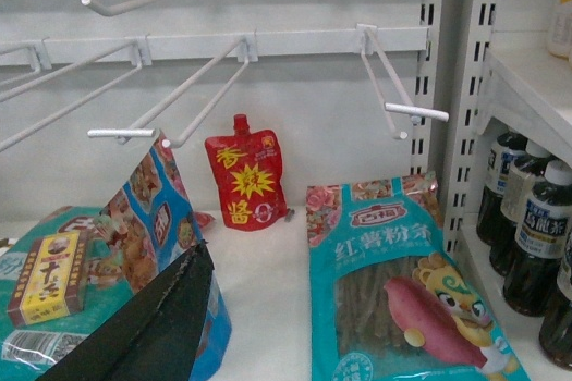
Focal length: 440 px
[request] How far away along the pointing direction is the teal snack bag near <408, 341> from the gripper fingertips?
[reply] ~19.5cm.
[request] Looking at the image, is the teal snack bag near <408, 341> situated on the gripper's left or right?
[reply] Right.
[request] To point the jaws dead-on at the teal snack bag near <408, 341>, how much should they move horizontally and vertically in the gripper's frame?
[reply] Right 5.0cm, down 28.6cm.
